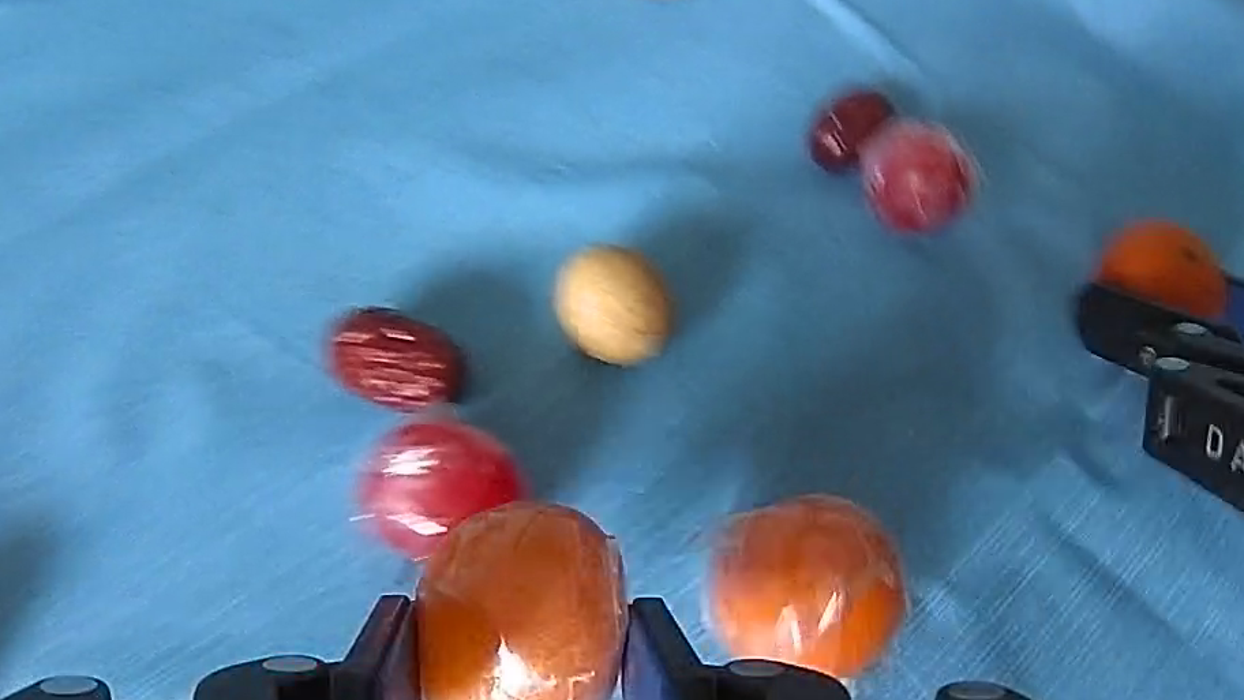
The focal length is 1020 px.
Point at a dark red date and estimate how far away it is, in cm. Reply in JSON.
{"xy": [397, 359], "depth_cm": 22.6}
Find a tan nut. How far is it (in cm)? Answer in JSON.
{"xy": [611, 304], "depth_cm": 23.0}
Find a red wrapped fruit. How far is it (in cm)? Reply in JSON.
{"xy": [438, 485], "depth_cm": 20.0}
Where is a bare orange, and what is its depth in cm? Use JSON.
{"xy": [1161, 264], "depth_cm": 21.4}
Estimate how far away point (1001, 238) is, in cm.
26.7
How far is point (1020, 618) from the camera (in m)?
0.204
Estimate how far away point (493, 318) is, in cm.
24.7
